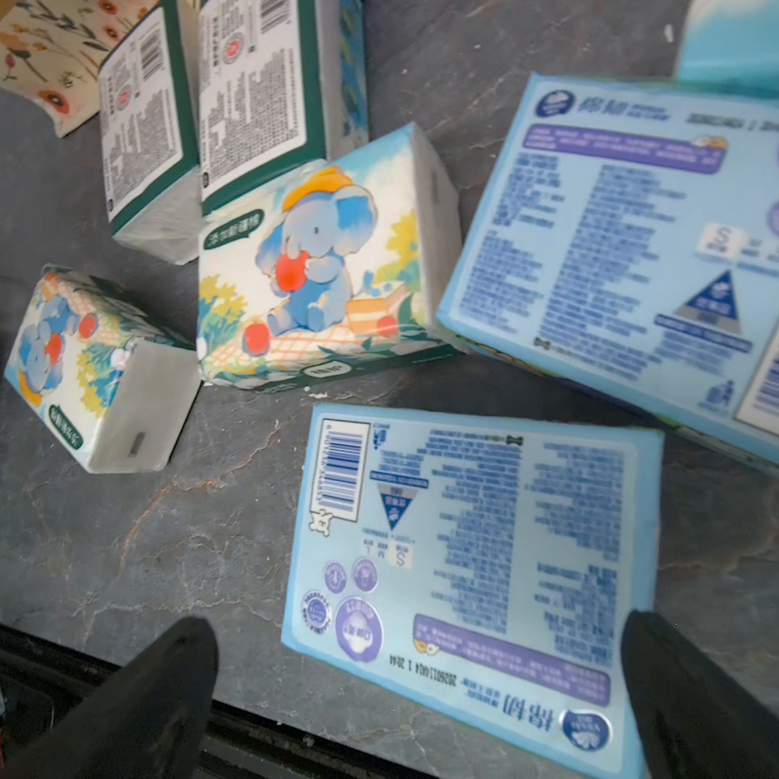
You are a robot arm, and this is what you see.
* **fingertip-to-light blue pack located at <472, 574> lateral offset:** right by 0.02 metres
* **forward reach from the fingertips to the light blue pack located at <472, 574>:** 0.04 metres
